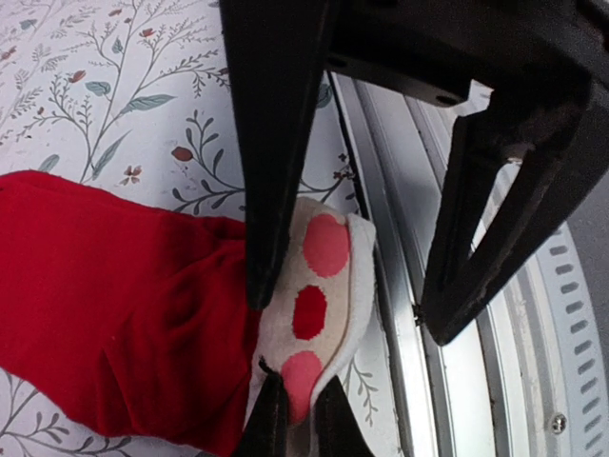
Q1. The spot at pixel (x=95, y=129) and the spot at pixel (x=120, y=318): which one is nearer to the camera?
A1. spot at pixel (x=120, y=318)

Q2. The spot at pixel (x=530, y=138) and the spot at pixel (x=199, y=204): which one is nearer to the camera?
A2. spot at pixel (x=530, y=138)

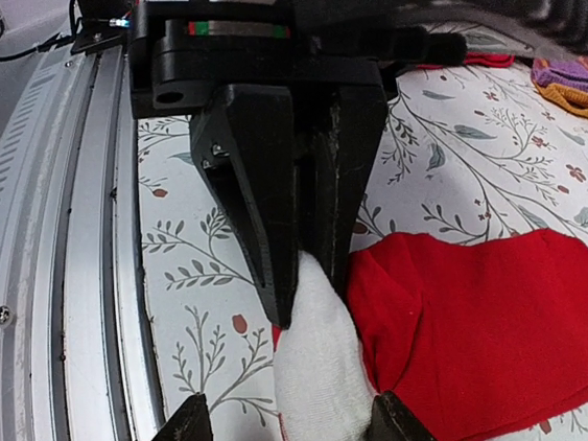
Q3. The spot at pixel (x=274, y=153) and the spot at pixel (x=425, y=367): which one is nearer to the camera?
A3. spot at pixel (x=274, y=153)

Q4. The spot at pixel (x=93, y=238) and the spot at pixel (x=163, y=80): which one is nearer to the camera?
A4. spot at pixel (x=163, y=80)

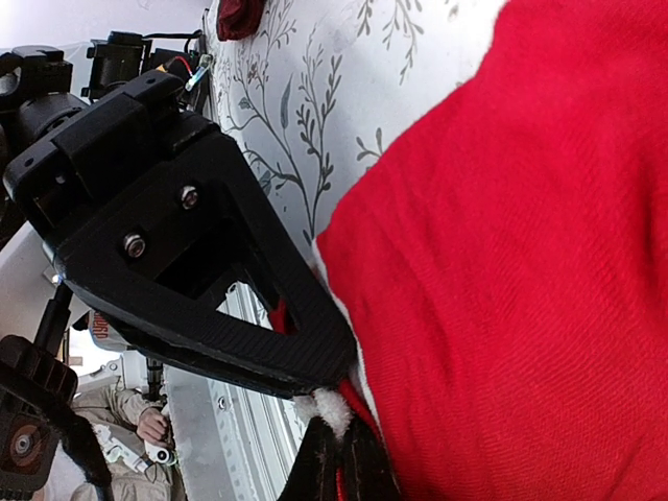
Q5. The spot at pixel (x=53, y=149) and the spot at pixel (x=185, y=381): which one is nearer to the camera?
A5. spot at pixel (x=53, y=149)

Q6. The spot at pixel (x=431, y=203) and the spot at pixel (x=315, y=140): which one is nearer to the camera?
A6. spot at pixel (x=431, y=203)

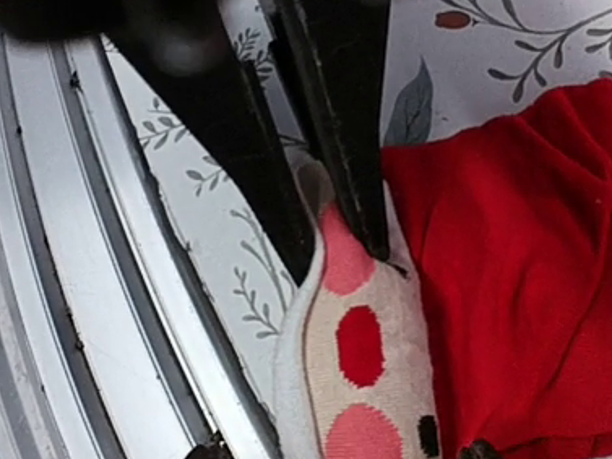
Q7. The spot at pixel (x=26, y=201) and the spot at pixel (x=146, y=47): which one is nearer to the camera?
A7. spot at pixel (x=146, y=47)

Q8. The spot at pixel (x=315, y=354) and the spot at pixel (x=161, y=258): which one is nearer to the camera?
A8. spot at pixel (x=315, y=354)

